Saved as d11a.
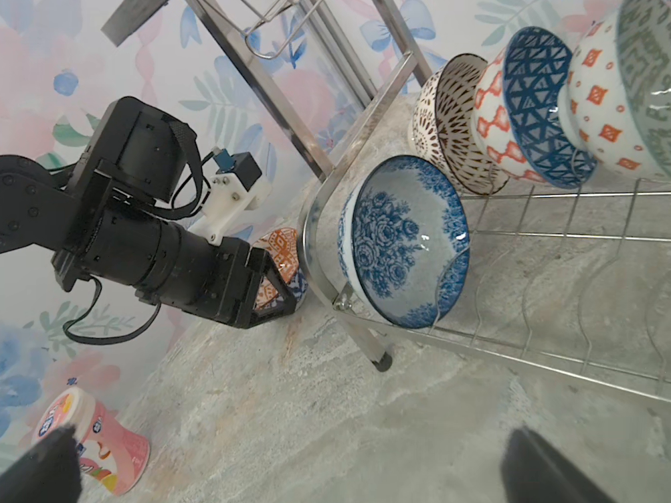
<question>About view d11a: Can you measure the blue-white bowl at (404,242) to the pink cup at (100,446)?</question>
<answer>Looks like 36.7 cm.</answer>
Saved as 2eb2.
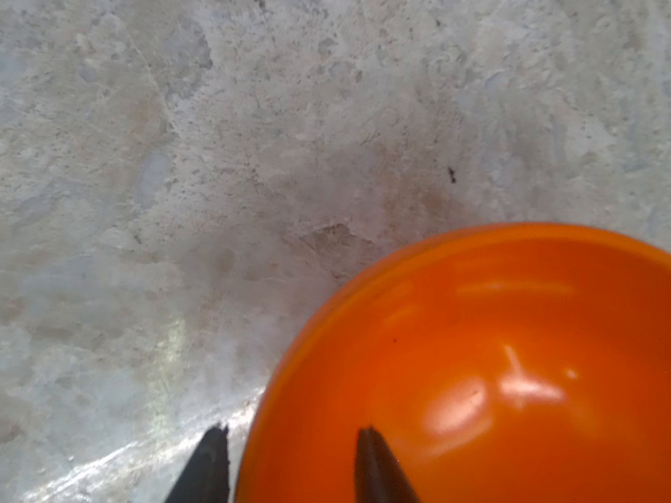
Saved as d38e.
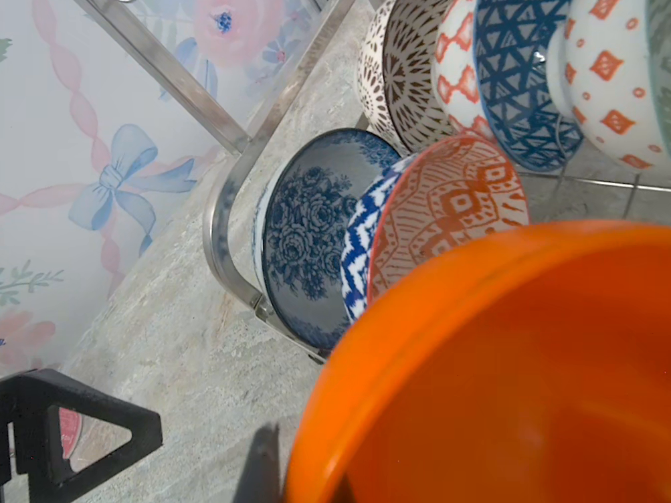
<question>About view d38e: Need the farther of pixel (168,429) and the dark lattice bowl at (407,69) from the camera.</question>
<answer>Pixel (168,429) is more distant.</answer>
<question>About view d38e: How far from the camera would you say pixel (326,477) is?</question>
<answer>7.0 cm, roughly.</answer>
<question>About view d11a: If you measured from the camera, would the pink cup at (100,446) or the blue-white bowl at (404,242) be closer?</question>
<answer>the blue-white bowl</answer>
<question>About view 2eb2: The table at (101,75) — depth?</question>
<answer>Estimated at 11.6 cm.</answer>
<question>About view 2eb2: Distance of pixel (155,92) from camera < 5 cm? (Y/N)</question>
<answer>N</answer>
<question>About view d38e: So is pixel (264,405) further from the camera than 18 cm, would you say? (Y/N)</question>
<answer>Y</answer>
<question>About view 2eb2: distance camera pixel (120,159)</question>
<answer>Estimated at 12.2 cm.</answer>
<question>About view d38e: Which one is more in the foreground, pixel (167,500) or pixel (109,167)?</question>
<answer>Pixel (167,500).</answer>
